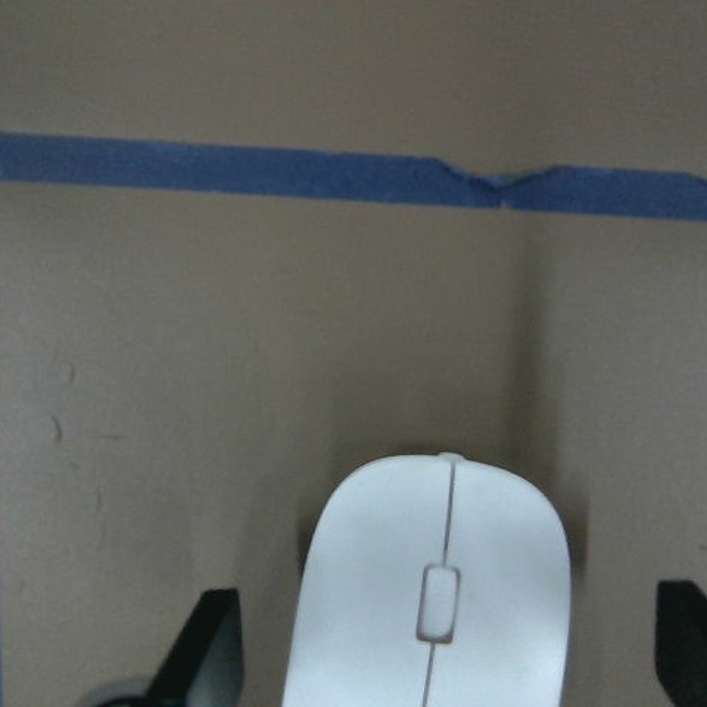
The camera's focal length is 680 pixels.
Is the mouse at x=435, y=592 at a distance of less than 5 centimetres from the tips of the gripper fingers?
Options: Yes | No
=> Yes
